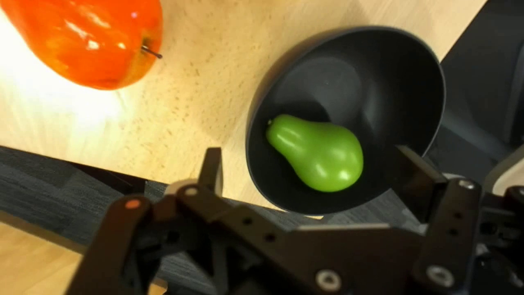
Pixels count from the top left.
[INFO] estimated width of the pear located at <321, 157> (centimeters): 8
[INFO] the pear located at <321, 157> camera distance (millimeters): 261
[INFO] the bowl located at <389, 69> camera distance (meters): 0.27
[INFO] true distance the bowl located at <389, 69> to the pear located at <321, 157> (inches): 4
